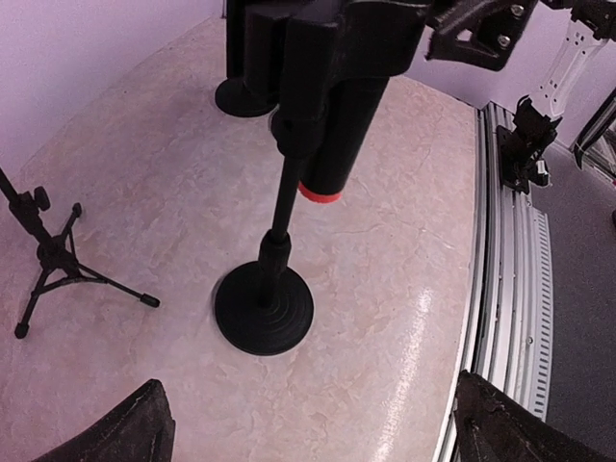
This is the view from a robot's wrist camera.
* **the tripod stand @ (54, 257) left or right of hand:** left
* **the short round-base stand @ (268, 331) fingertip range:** 10.4 inches
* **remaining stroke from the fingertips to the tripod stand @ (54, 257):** 7.0 inches
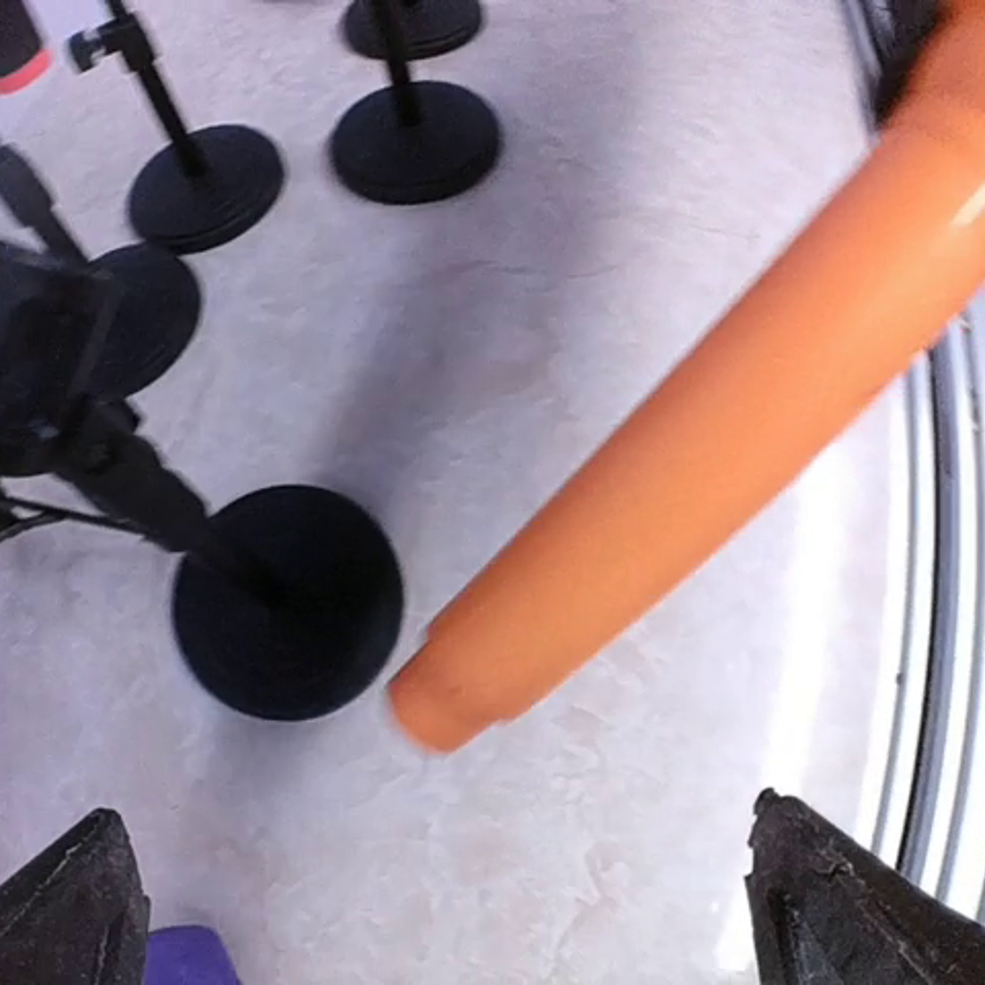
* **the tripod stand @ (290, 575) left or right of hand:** left
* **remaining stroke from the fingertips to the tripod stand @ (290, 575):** 8.6 inches
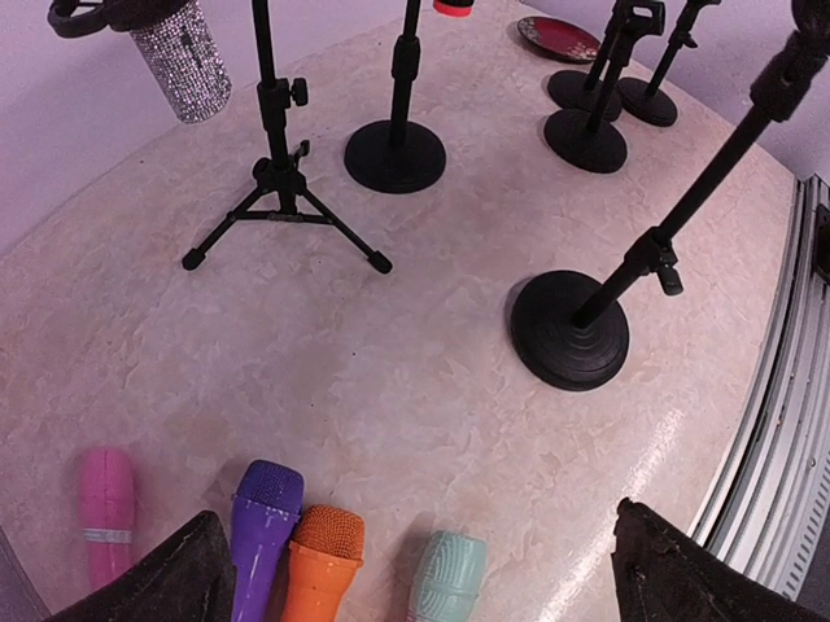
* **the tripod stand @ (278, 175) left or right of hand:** left
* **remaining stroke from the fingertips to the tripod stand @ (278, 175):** 12.2 inches
